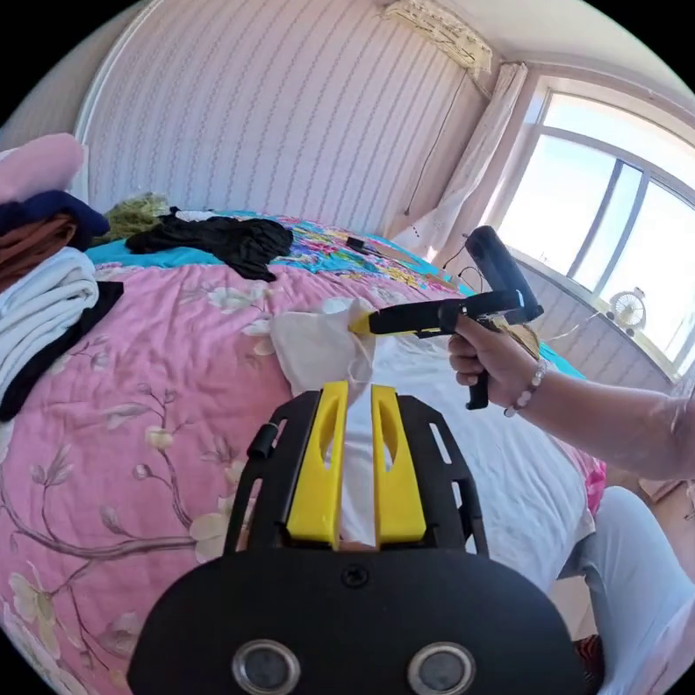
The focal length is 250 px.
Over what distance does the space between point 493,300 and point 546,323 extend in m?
1.716

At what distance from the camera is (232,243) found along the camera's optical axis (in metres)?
0.724

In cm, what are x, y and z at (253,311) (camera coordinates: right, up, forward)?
(-17.0, 6.9, 43.2)

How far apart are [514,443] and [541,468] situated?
6.5 cm

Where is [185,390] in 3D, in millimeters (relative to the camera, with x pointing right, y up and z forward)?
(-183, -42, 242)

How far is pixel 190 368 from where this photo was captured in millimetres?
272

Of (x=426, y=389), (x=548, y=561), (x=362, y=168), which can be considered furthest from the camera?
(x=362, y=168)

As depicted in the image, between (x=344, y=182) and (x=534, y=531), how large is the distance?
6.735ft

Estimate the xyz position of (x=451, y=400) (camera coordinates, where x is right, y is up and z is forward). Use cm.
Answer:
(17.0, -8.4, 37.3)

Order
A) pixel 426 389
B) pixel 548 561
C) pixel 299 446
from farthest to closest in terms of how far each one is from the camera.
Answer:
pixel 426 389, pixel 548 561, pixel 299 446

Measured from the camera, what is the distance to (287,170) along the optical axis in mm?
1433

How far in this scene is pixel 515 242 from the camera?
168.9cm

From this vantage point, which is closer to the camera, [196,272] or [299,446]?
[299,446]

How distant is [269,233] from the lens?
32.59 inches

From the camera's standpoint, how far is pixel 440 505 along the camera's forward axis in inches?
2.31

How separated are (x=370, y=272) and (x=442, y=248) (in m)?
1.535

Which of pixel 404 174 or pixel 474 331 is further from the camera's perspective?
pixel 404 174

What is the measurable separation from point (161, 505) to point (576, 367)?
194.7 centimetres

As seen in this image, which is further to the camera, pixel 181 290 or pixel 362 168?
pixel 362 168

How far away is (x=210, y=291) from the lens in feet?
1.453

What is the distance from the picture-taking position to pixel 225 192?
135.2 centimetres

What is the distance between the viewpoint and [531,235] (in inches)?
61.67

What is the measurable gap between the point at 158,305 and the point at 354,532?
1.467 ft
